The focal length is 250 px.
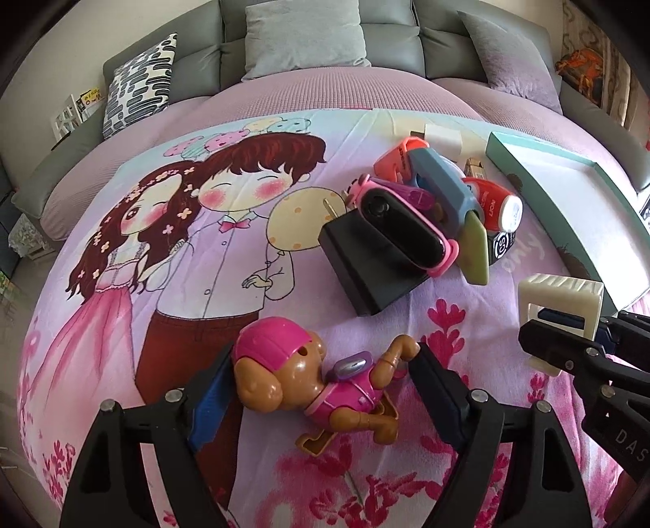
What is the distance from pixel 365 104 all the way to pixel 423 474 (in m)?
0.471

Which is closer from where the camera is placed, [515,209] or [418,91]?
[515,209]

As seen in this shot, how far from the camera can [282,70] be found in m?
0.552

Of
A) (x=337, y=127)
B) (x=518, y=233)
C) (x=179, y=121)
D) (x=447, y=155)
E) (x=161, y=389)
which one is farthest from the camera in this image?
(x=179, y=121)

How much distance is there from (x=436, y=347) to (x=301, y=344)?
7.6 cm

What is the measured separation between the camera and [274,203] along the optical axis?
19.4 cm

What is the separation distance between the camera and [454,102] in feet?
1.241

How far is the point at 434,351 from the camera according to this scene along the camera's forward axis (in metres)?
0.120

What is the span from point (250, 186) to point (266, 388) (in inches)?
7.18

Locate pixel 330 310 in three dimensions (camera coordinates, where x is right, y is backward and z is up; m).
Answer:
(0.003, -0.140, -0.017)

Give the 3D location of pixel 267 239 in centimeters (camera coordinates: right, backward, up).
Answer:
(-4.0, -17.4, 2.9)

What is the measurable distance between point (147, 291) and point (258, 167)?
15.3 centimetres

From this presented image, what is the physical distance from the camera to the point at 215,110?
16.75 inches

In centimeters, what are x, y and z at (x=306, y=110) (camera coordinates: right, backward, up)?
(-2.7, -33.0, 26.9)

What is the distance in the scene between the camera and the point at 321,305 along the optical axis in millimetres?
142

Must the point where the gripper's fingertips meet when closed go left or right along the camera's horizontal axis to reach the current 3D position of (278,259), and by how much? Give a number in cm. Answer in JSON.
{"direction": "left", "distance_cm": 3.0}

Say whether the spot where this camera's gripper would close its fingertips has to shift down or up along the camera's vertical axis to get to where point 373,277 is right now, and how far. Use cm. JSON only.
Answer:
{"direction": "up", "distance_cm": 3.6}

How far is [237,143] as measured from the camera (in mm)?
261

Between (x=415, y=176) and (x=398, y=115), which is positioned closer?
(x=415, y=176)

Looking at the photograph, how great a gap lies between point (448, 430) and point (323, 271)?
4.49 inches

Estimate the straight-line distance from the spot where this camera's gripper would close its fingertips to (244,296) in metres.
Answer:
0.058

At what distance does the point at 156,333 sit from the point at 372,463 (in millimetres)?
149

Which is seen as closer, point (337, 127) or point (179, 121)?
point (337, 127)

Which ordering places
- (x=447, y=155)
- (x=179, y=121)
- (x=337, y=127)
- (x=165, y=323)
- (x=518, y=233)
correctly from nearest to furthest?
(x=165, y=323) < (x=518, y=233) < (x=447, y=155) < (x=337, y=127) < (x=179, y=121)

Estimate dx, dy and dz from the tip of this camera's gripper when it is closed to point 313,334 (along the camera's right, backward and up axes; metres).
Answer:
(-0.004, 0.026, 0.011)

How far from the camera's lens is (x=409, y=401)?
107mm

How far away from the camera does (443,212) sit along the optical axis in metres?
0.120
